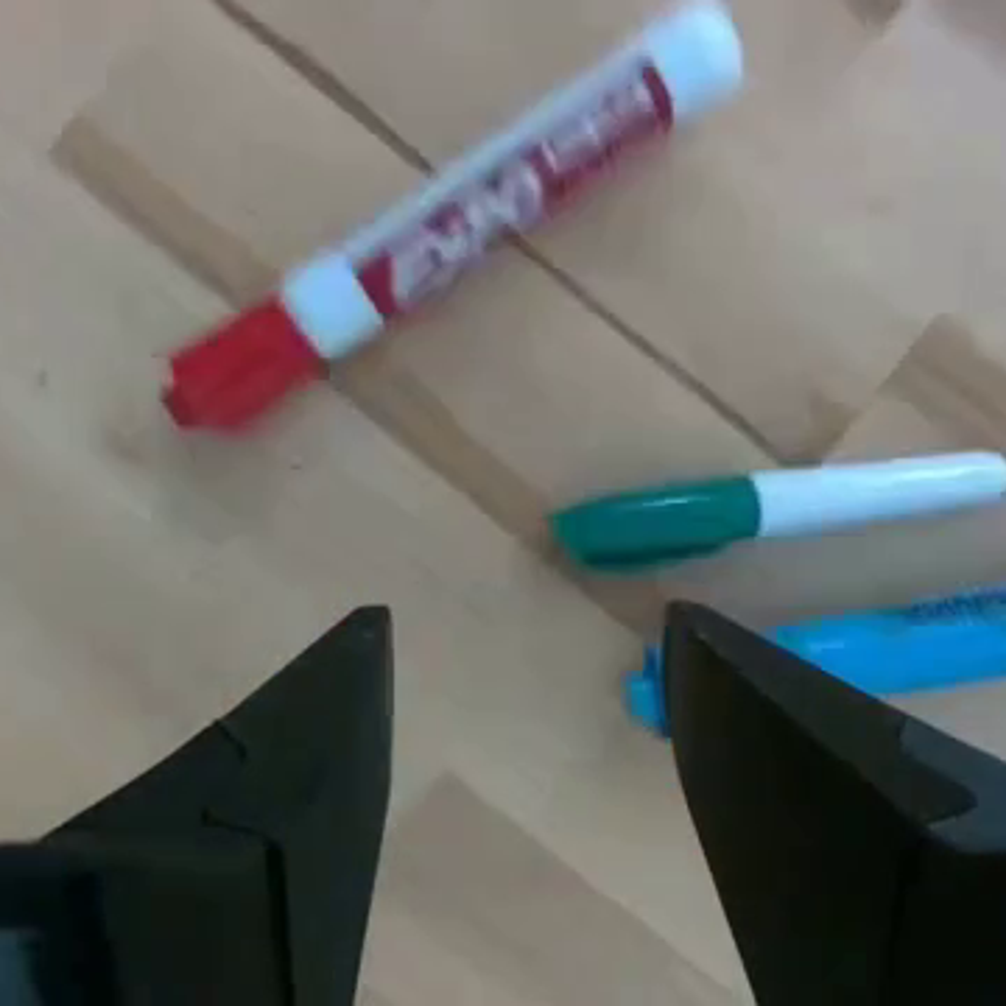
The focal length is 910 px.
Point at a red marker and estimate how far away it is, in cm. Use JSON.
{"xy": [451, 208], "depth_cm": 16.7}
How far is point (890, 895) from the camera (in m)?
0.065
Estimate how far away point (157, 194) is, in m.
0.174
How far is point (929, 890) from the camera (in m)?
0.061
